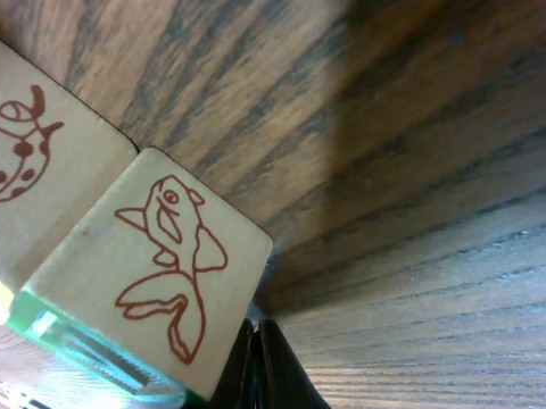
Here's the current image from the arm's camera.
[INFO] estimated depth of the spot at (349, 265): 6.7 cm
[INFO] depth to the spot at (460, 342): 7.3 cm
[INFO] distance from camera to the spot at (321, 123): 4.8 cm
